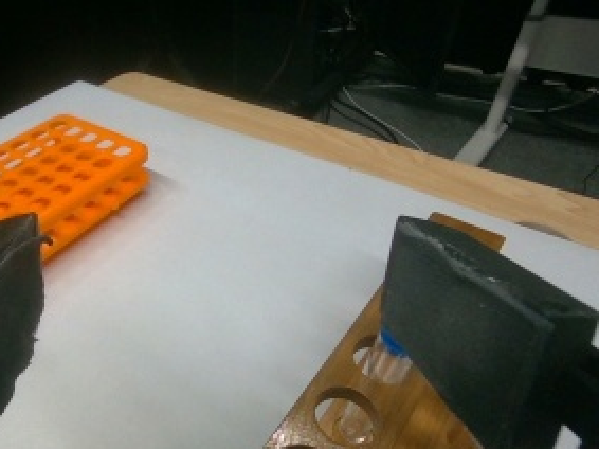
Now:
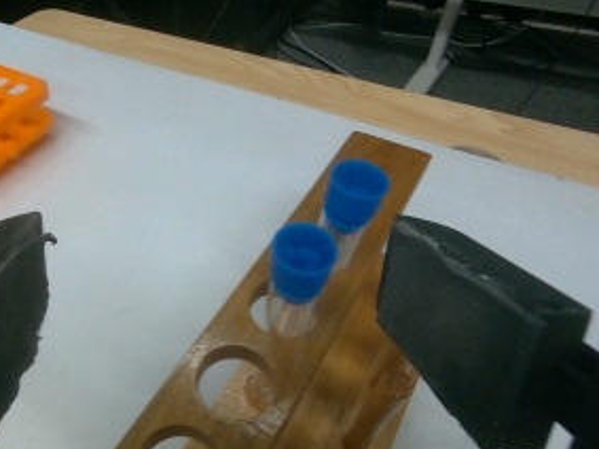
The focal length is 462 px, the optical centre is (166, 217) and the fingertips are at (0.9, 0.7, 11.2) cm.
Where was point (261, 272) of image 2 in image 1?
[360, 328]
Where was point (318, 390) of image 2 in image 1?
[404, 438]
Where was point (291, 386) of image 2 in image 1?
[389, 429]
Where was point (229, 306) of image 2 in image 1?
[335, 357]
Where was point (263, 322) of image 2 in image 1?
[365, 369]
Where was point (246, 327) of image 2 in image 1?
[352, 372]
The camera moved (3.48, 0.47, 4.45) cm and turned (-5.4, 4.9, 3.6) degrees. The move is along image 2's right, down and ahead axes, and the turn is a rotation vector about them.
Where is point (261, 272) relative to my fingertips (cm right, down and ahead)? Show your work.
Same point in image 1: (360, 328)
Lens distortion: small
Corrected for the turn = (360, 328) rotated by (5.4, -4.9, -3.6) degrees = (317, 270)
Disparity in x = 317 - 261 = 56 px
Pixels from centre = 317 - 166 = 151 px
Depth = (focal length · move right - pixels from centre · move ahead) / disparity = (462 · 3.48 - 151 · 4.45) / 56 = (1607.76 - 671.95) / 56 = 935.81 / 56 = 16.7 cm
Right of the camera = (x - centre x) · depth / focal length = (261 - 166) · 16.7 / 462 = 3.4 cm
Down from the camera = (y - centre y) · depth / focal length = (272 - 217) · 16.7 / 462 = 2.0 cm
From the fingertips = (right, down, depth) - fingertips = (3.4, 2.0, 16.7) - (0.9, 0.7, 11.2) = (2.5, 1.3, 5.5) cm
Would the fingertips close on that exact spot? no
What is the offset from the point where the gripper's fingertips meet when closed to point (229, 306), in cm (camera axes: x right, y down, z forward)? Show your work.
Same point in image 1: (335, 357)
Lens distortion: small
Corrected for the turn = (335, 357) rotated by (5.4, -4.9, -3.6) degrees = (295, 299)
Disparity in x = 295 - 229 = 66 px
Pixels from centre = 295 - 166 = 129 px
Depth = (focal length · move right - pixels from centre · move ahead) / disparity = (462 · 3.48 - 129 · 4.45) / 66 = (1607.76 - 574.05) / 66 = 1033.71 / 66 = 15.7 cm
Right of the camera = (x - centre x) · depth / focal length = (229 - 166) · 15.7 / 462 = 2.1 cm
Down from the camera = (y - centre y) · depth / focal length = (306 - 217) · 15.7 / 462 = 3.0 cm
From the fingertips = (right, down, depth) - fingertips = (2.1, 3.0, 15.7) - (0.9, 0.7, 11.2) = (1.2, 2.3, 4.5) cm
Would the fingertips close on that exact spot? no
